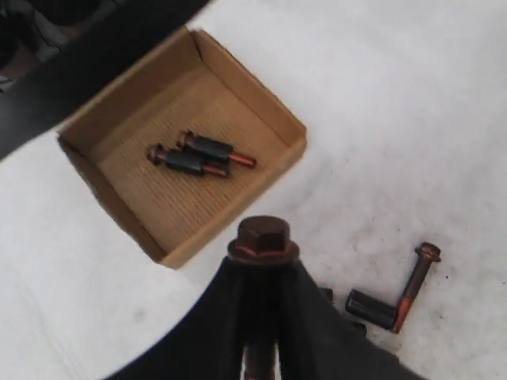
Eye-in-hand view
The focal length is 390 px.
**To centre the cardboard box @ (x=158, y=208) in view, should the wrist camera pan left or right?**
left

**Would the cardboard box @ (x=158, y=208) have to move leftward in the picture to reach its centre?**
no

